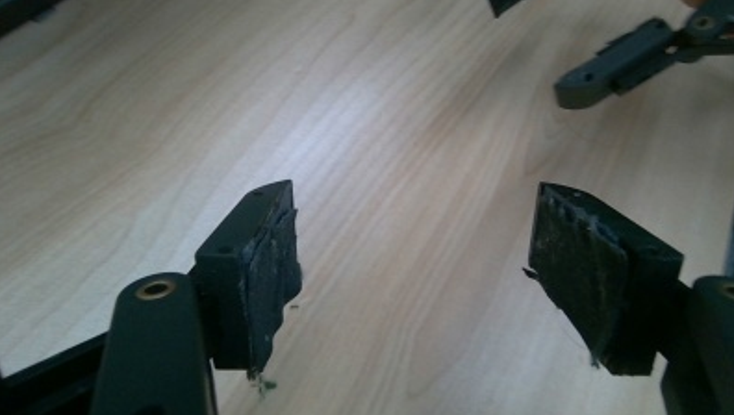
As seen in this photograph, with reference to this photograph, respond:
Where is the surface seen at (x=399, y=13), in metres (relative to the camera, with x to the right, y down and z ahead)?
(0.019, -0.113, 0.233)

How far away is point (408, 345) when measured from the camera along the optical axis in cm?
16.9

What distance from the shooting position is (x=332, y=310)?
16.6 centimetres

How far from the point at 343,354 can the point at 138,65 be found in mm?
157

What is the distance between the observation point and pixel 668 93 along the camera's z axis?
269mm

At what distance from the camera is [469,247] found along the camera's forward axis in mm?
192

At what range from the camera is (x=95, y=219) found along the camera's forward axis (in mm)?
157

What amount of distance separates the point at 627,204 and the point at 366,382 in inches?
6.99

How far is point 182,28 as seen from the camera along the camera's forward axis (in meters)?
0.195

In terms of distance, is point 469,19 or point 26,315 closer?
point 26,315

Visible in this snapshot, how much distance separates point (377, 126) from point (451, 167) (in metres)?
0.043

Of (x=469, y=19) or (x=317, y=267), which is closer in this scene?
(x=317, y=267)

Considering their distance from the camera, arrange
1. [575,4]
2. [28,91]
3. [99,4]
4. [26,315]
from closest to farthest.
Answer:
1. [26,315]
2. [28,91]
3. [99,4]
4. [575,4]

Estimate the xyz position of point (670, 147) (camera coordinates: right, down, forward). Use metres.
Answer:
(0.194, -0.038, 0.251)

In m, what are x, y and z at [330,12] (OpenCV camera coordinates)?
(-0.020, -0.108, 0.221)

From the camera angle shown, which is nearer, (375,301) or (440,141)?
(375,301)

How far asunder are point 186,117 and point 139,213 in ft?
0.156

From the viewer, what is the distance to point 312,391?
0.154m

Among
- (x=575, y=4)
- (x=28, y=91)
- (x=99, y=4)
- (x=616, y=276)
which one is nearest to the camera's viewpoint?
(x=616, y=276)

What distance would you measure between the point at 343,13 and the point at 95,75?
0.126 meters

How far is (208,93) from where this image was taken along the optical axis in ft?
0.612

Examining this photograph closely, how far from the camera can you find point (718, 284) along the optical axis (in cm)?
6.5

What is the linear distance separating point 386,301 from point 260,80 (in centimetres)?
12.0
